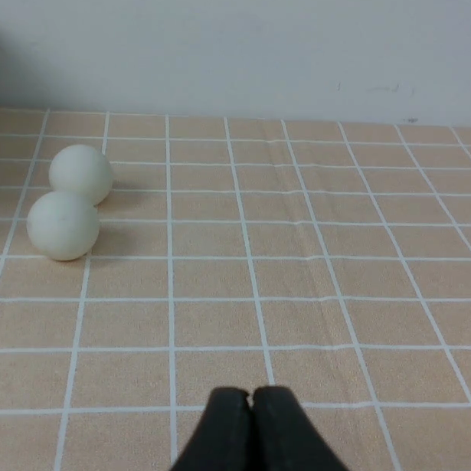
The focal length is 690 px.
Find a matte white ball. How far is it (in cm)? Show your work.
Position in the image: (61, 221)
Edge pixels: (27, 225), (99, 225)
Apparent size = 99 - 27 = 72 px
Physical size: about 3.9 cm
Distance from the camera = focal length * physical size / apparent size = 690 * 3.9 / 72 = 37.4 cm
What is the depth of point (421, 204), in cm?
48.7
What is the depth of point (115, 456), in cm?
29.6
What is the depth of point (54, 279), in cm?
38.9
